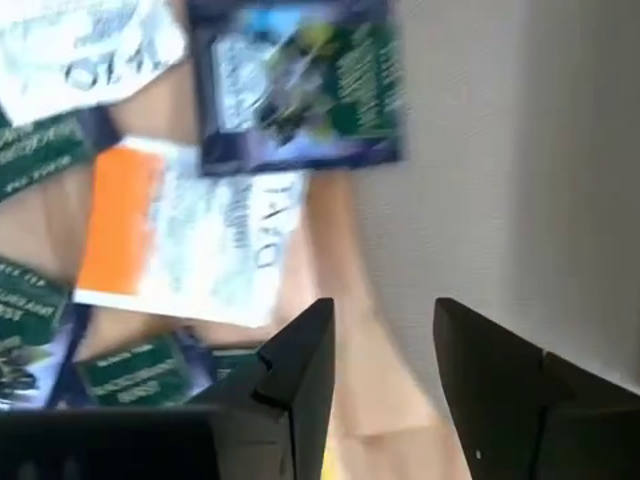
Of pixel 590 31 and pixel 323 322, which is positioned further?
pixel 590 31

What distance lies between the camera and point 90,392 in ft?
0.593

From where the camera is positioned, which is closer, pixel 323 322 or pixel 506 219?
pixel 323 322

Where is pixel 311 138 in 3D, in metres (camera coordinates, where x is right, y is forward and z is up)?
(-0.003, 0.168, 0.039)

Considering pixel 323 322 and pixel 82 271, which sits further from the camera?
pixel 82 271

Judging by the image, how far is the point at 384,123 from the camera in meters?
0.168

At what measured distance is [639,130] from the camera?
172 mm

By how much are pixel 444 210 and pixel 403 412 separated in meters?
0.092

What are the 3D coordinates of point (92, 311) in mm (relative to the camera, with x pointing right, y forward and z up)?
(-91, 179, -29)

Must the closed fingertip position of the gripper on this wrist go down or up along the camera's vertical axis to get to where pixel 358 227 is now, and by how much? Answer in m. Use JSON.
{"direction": "up", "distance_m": 0.024}

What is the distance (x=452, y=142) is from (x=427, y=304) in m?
0.068

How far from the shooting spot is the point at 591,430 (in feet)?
0.156

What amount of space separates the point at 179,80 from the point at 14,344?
0.121m

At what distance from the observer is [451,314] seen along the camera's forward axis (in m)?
0.094

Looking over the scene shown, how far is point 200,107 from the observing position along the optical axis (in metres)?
0.165

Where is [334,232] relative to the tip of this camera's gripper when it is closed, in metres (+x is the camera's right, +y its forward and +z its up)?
(-0.012, 0.069, 0.022)

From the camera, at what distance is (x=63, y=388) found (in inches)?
7.11

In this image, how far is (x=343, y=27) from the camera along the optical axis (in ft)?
0.529

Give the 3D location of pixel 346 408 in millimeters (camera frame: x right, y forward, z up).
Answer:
(12, 190, -74)

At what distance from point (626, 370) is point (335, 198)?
15.7cm

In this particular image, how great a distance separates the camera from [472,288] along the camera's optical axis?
182mm

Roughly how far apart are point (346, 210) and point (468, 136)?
0.189 ft

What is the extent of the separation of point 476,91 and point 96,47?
0.140m

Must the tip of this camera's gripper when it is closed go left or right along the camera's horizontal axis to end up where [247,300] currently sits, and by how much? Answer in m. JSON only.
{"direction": "left", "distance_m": 0.047}

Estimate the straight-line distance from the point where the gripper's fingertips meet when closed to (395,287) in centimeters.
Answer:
7.4
